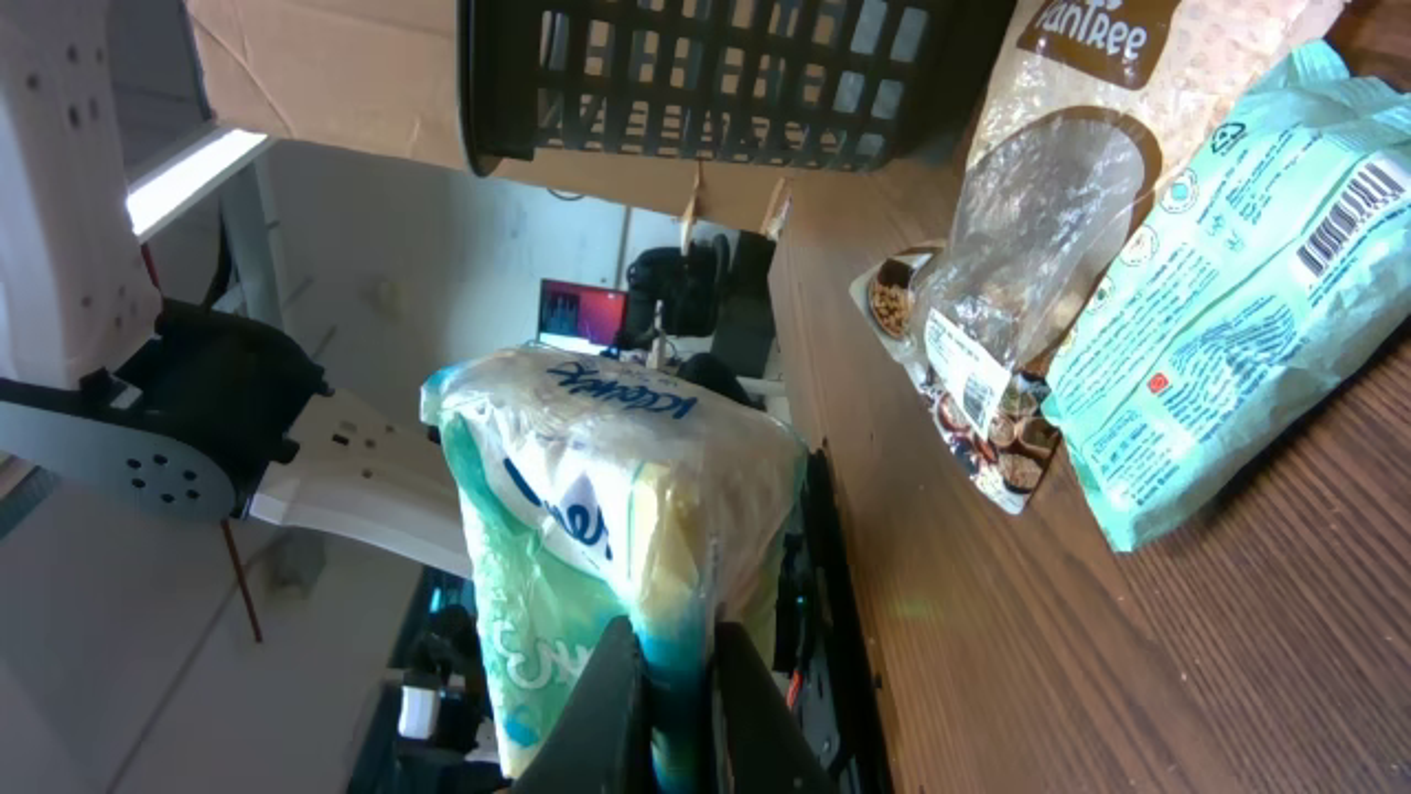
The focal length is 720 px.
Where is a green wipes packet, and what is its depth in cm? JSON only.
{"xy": [1251, 298], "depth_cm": 18.3}
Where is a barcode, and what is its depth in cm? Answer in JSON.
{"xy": [1374, 188], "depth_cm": 15.5}
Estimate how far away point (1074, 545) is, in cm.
26.7
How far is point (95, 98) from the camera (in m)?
0.271
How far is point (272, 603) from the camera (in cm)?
503.0
